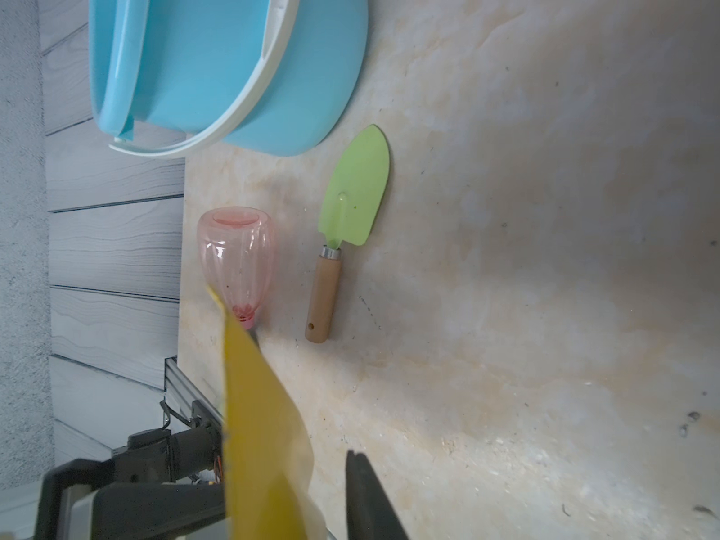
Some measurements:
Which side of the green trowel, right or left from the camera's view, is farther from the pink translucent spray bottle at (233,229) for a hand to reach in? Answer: right
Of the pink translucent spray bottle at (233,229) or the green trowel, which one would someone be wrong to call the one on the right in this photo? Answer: the pink translucent spray bottle
